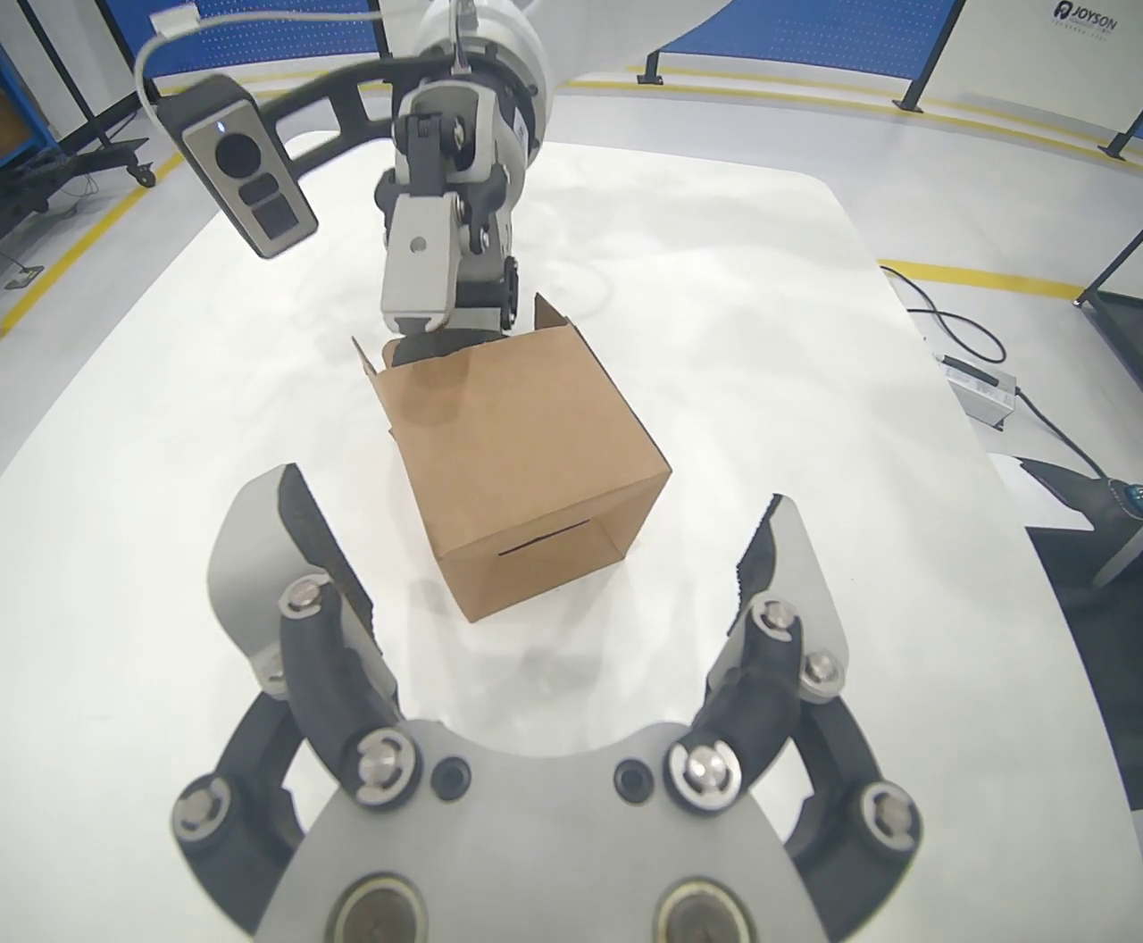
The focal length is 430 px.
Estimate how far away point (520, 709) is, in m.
0.172
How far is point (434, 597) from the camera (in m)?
0.195
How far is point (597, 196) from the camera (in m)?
0.397
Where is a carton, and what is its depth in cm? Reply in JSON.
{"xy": [526, 445], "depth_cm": 14.9}
